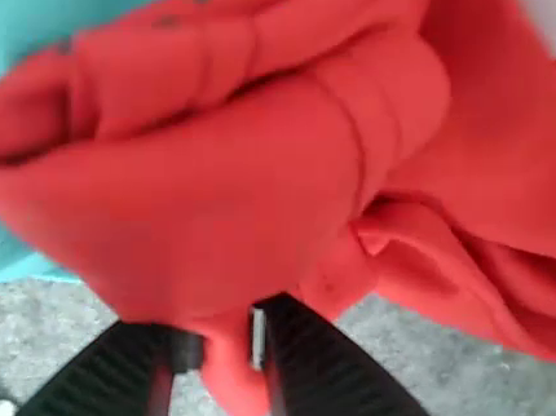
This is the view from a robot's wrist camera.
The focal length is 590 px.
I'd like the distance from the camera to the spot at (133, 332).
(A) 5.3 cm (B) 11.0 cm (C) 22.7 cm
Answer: B
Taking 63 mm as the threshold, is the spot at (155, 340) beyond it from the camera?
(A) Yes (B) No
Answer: A
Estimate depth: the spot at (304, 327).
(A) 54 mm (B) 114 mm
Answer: B
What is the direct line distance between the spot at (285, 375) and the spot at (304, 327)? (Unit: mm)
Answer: 14 mm
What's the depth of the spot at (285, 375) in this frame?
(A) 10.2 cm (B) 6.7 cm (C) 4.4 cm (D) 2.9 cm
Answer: A
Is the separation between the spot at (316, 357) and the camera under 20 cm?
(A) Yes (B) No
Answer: A
